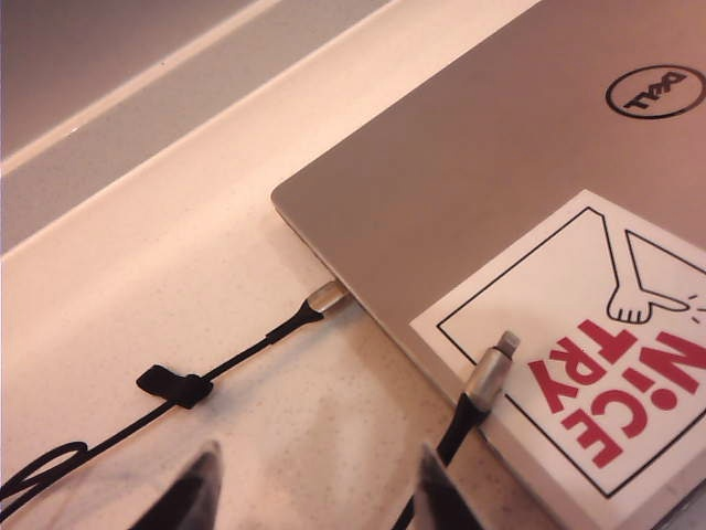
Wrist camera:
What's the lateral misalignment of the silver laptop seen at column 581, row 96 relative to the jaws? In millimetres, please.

Estimate: 112mm to the right.

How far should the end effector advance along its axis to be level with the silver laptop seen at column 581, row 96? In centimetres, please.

18.5cm in the pointing direction.

